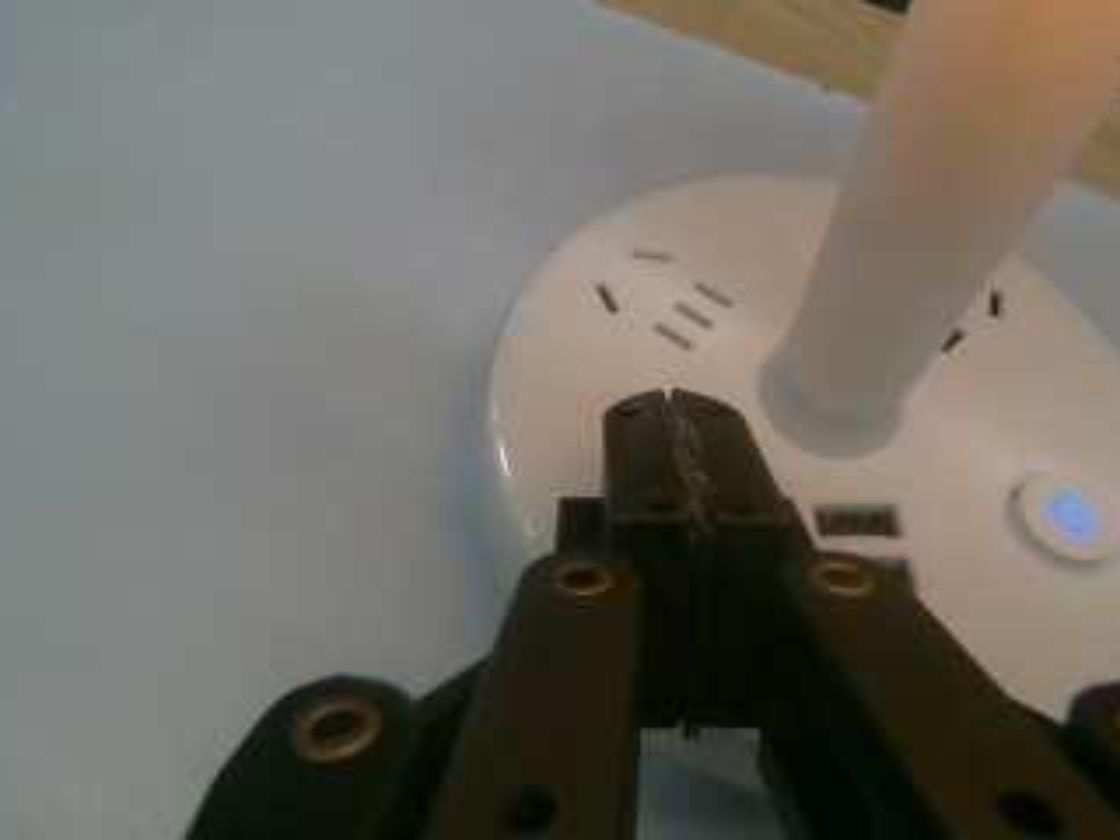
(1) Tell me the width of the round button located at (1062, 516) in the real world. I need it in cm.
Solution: Edge to edge, the round button located at (1062, 516) spans 1.6 cm.
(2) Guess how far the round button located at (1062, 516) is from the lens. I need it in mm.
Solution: The depth of the round button located at (1062, 516) is 116 mm.
